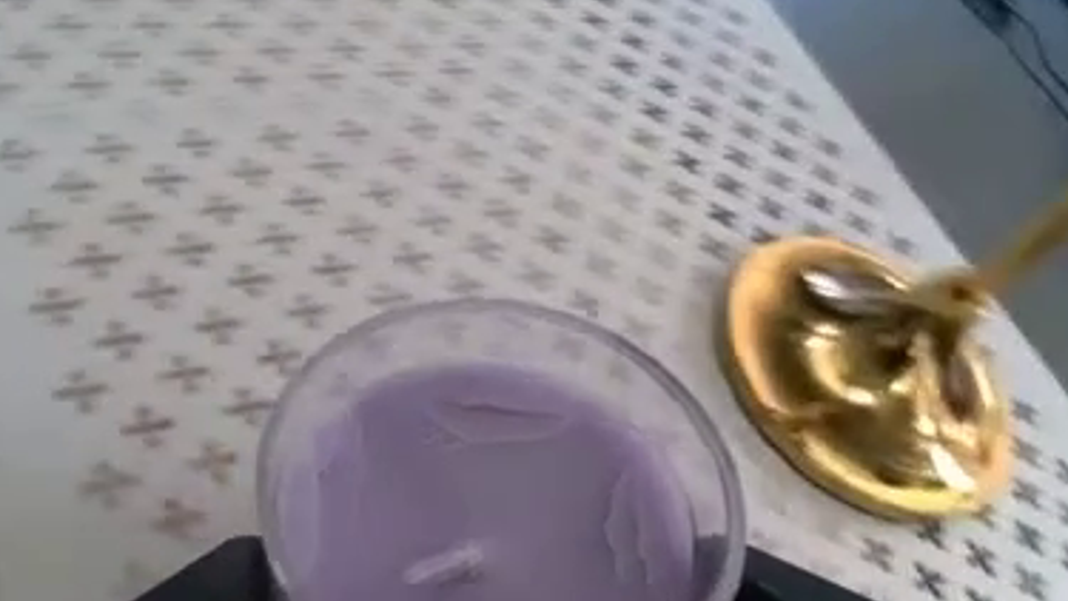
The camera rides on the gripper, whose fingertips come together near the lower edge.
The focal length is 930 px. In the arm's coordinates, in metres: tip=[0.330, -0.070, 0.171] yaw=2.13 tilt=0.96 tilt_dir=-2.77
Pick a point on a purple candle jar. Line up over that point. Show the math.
Purple candle jar: pixel (502, 488)
Spot straight below the gripper: (500, 571)
Gap right in the picture ≈ -0.003 m
Gap up in the picture ≈ 0.005 m
Picture right, in the arm's axes = (cos(yaw), sin(yaw)) = (cos(2.13), sin(2.13)) = (-0.531, 0.848)
Picture up, in the arm's axes = (-sin(yaw), cos(yaw)) = (-0.848, -0.531)
Move = gap right · picture right + gap up · picture up = -0.003 · (-0.531, 0.848) + 0.005 · (-0.848, -0.531) = (-0.003, -0.005) m
Goal = tip + move = (0.330, -0.070) + (-0.003, -0.005) = (0.327, -0.075) m
Length of the move = √((-0.003)² + (-0.005)²) = 0.006 m
Lined up before the move (within 0.02 m)? 0.006 < 0.02, so yes
